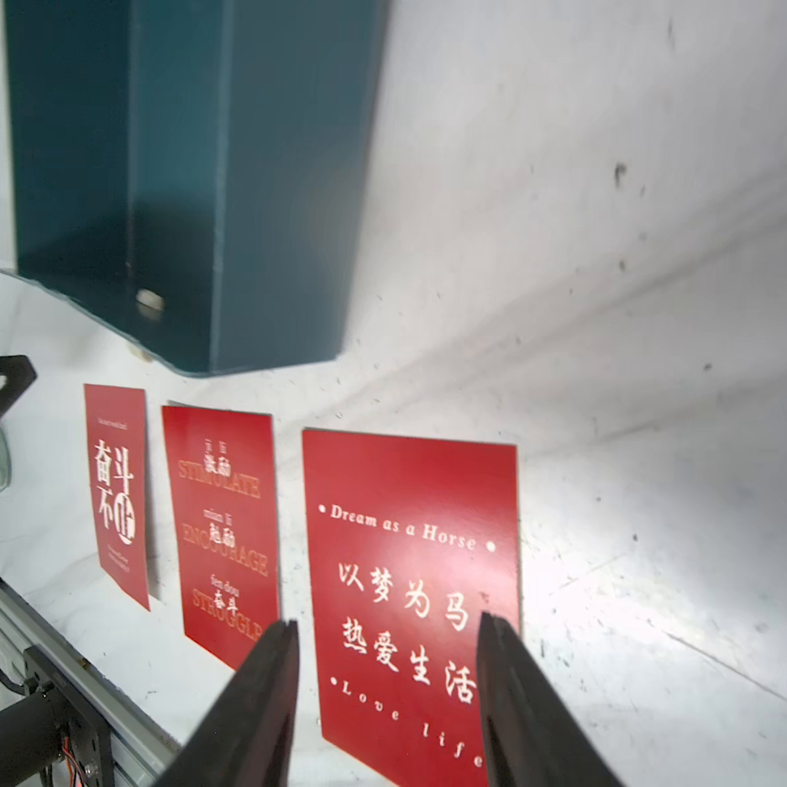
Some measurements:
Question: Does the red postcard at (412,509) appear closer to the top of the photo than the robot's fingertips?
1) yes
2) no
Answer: 1) yes

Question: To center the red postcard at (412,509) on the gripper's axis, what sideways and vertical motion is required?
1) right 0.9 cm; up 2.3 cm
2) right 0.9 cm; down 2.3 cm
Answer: 2) right 0.9 cm; down 2.3 cm

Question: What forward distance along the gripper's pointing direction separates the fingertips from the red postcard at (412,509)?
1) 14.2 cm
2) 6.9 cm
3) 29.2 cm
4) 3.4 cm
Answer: 2) 6.9 cm

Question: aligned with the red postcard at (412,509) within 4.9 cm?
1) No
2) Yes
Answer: 2) Yes

